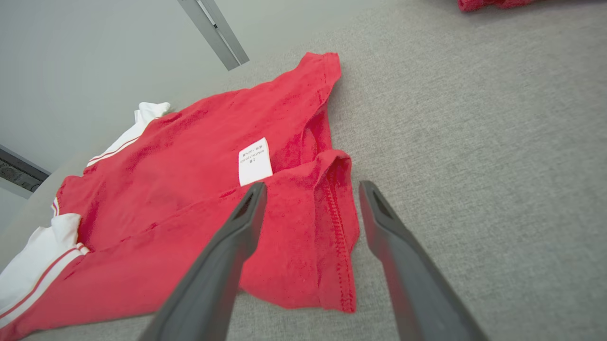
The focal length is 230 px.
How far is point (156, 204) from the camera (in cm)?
22.5
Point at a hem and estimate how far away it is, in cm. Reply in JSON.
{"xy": [339, 222], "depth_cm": 13.8}
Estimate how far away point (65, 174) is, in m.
0.442
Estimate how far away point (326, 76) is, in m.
0.221
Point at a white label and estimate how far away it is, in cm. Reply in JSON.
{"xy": [254, 159], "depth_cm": 17.8}
